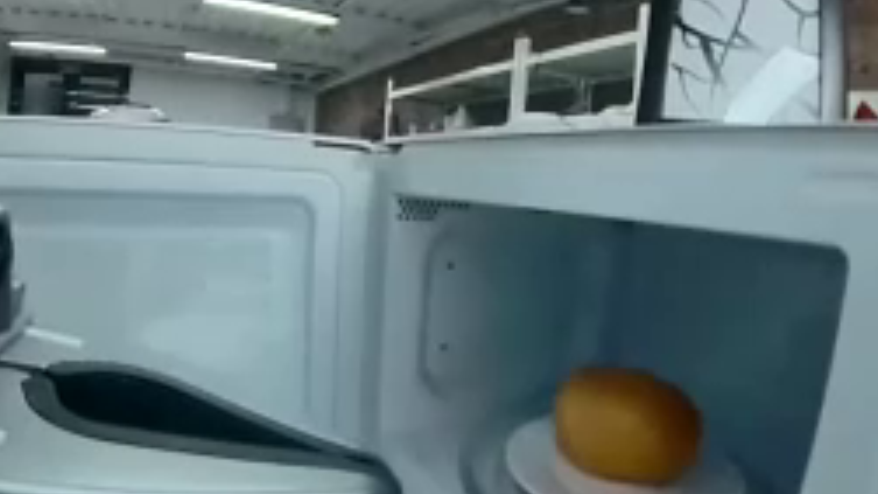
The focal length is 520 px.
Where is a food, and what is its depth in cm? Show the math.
Position in the image: (631, 425)
Edge pixels: (557, 427), (701, 427)
Size in the image = 701 − 557 = 144 px
True size ≈ 8.7 cm
Depth = focal length × true size / size in the image = 520 × 8.7 / 144 = 31.4 cm
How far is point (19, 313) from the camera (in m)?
0.12
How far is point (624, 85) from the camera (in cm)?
279.2
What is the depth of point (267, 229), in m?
0.32
